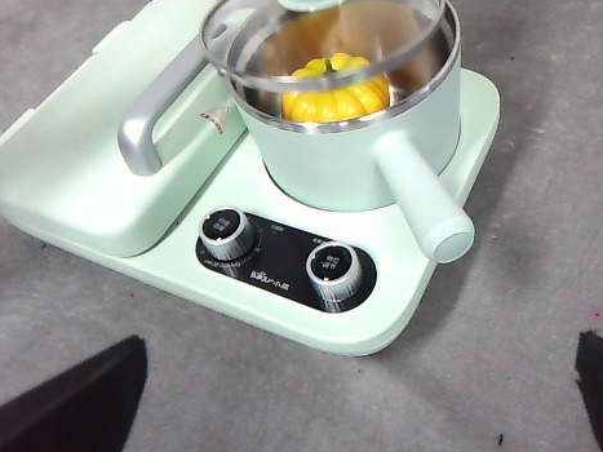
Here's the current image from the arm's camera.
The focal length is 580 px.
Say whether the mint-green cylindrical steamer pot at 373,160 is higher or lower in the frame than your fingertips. higher
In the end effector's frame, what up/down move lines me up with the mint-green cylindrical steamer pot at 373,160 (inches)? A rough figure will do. 1 in down
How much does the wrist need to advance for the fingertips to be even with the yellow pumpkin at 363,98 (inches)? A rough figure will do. approx. 11 in
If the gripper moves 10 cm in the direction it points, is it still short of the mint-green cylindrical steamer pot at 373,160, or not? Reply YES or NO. YES
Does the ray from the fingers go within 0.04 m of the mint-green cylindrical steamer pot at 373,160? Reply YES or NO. YES
